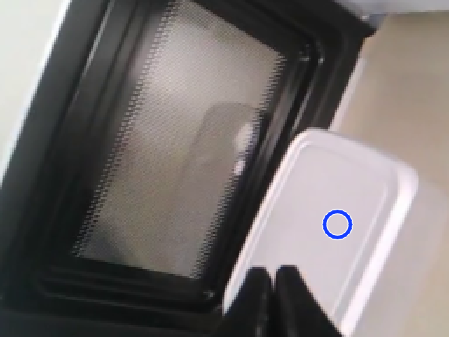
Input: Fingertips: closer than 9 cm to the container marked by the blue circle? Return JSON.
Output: {"value": false}
